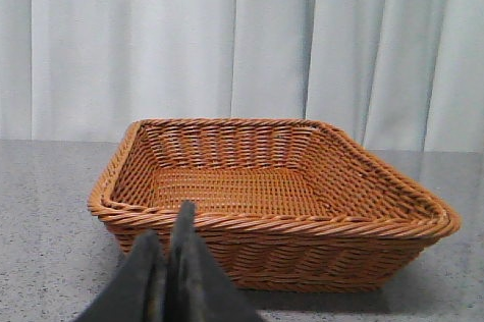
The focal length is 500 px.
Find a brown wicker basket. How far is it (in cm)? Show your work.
Pixel: (275, 224)
Endpoints: (90, 195), (455, 212)
Apparent size = sqrt((455 - 90)^2 + (212 - 195)^2) = 365 px
Physical size ≈ 24.0 cm
Depth = focal length * physical size / apparent size = 500 * 24.0 / 365 = 32.9 cm
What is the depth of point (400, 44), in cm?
75.8
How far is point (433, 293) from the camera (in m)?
0.36
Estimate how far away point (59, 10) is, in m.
0.75
